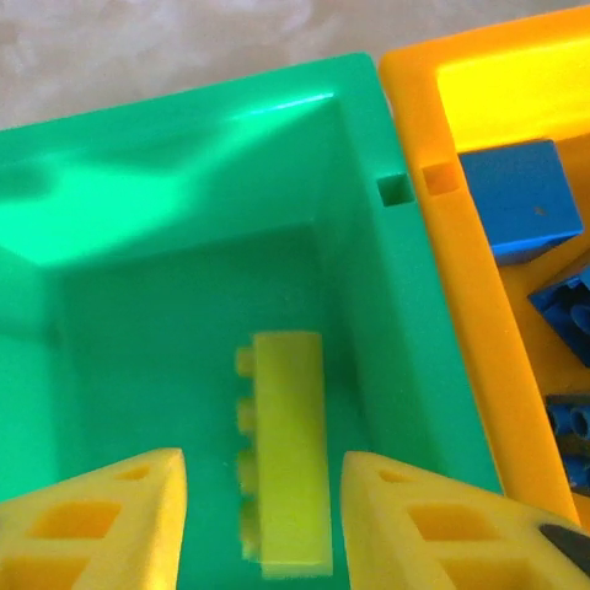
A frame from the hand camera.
**If an object sitting exactly at the photo's centre swapped places with the orange-yellow bin seen at (569, 76), which way would the orange-yellow bin seen at (569, 76) move, right or left?**
left

**Within the frame, could more equal-width items be lined up side by side to the left of the orange-yellow bin seen at (569, 76) than to its right?**
yes

